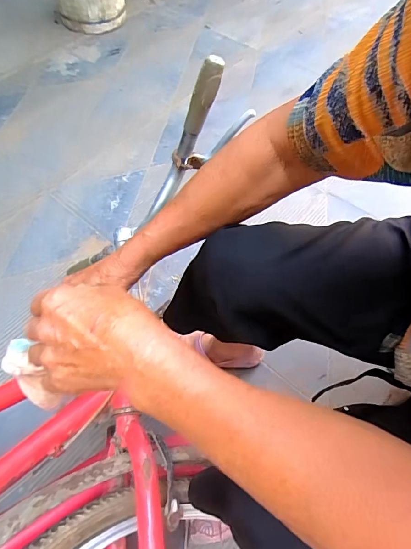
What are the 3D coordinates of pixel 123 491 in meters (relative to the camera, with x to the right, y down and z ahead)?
(-0.097, 0.254, 0.438)

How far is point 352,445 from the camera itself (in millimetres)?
216

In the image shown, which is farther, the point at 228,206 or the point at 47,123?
the point at 47,123

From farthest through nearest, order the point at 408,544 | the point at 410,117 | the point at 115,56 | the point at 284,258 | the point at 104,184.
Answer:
the point at 115,56 > the point at 104,184 > the point at 284,258 > the point at 410,117 > the point at 408,544

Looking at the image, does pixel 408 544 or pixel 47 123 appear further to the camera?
pixel 47 123

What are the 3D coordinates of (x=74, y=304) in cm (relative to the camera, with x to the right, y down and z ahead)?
(-9.1, 2.1, 25.3)

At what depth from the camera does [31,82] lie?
1.26 metres

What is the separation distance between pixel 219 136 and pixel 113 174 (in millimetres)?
354

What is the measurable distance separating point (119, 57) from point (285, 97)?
636mm

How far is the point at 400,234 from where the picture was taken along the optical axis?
0.39 m

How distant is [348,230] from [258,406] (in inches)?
9.21

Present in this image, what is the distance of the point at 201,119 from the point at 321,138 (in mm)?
247

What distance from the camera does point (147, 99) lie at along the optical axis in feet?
3.96

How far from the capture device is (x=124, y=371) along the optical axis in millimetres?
235

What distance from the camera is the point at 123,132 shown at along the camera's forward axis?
111.6cm

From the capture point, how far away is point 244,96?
1256 millimetres

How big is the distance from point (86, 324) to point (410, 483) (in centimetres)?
21.0

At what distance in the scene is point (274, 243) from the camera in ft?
1.17

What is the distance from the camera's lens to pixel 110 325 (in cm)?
24.3

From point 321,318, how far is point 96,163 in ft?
2.89

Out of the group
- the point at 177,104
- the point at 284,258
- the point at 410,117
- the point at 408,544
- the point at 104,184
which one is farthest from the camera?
the point at 177,104

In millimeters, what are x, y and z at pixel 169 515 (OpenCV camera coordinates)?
(-42, 275, 428)

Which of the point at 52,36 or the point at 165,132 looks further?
the point at 52,36
